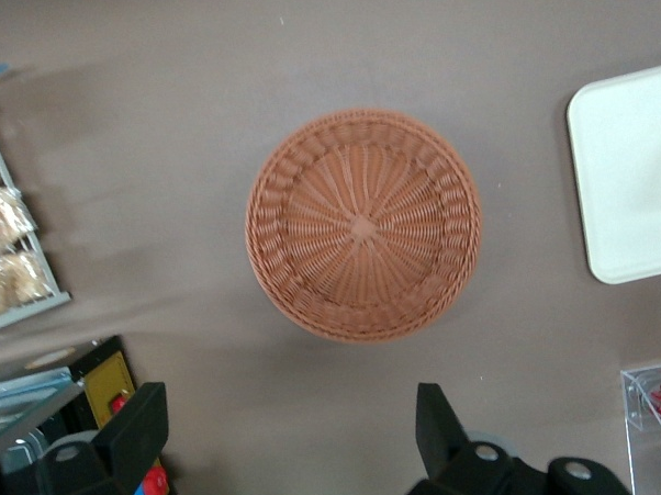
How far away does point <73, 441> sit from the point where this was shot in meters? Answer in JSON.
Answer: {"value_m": 0.107}
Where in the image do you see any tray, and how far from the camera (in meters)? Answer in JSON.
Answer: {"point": [631, 182], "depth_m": 0.564}
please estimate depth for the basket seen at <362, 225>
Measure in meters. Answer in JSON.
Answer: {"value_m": 0.570}
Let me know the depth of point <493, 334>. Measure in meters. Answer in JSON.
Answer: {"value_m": 0.601}
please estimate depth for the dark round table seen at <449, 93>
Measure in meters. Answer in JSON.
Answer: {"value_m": null}
